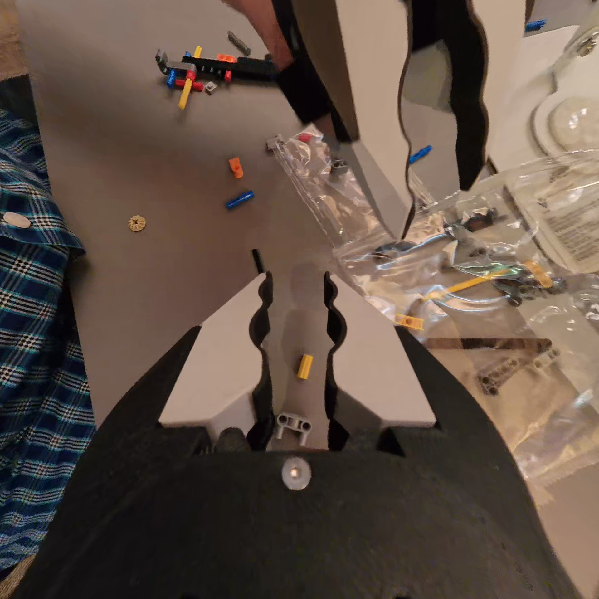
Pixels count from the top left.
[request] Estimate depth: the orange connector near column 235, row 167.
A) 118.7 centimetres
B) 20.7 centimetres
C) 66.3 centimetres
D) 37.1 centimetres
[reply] B
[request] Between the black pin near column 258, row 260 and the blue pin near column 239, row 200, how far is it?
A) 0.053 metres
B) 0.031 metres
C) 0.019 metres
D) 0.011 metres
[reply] A
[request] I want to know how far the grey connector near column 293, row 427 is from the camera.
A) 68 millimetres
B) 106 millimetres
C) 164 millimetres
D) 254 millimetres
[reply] C
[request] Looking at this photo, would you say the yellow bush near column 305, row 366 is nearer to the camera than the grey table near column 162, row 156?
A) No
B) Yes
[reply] B
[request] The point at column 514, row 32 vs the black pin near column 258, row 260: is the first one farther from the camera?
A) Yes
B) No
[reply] B
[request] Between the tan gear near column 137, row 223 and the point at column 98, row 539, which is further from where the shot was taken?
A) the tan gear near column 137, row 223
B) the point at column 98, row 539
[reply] A
